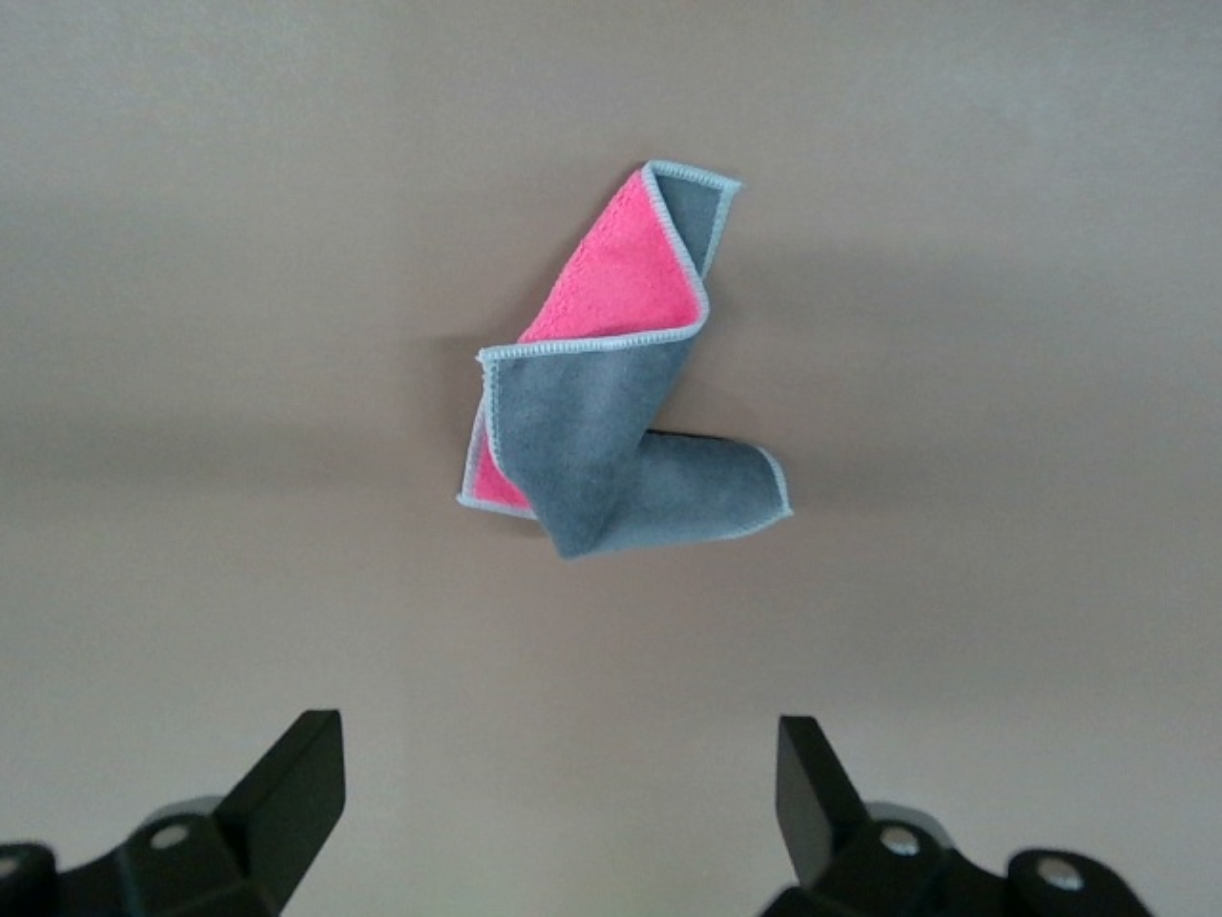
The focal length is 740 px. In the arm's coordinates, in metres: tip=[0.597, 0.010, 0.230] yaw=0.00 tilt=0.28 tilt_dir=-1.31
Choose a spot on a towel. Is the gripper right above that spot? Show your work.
Towel: at (566, 453)
Going straight down, the gripper lands at: (555, 444)
Offset right in the picture ≈ 0.005 m
Offset up in the picture ≈ -0.004 m
Picture right, in the arm's axes = (cos(yaw), sin(yaw)) = (cos(0.00), sin(0.00)) = (1.000, 0.000)
Picture up, in the arm's axes = (-sin(yaw), cos(yaw)) = (0.000, 1.000)
Move = offset right · picture right + offset up · picture up = 0.005 · (1.000, 0.000) + (-0.004) · (0.000, 1.000) = (0.005, -0.004) m
New position = tip + move = (0.597, 0.010) + (0.005, -0.004) = (0.602, 0.006) m
Length of the move = √(0.005² + (-0.004)²) = 0.006 m
Lined up (within 0.02 m)? 0.006 < 0.02, so yes
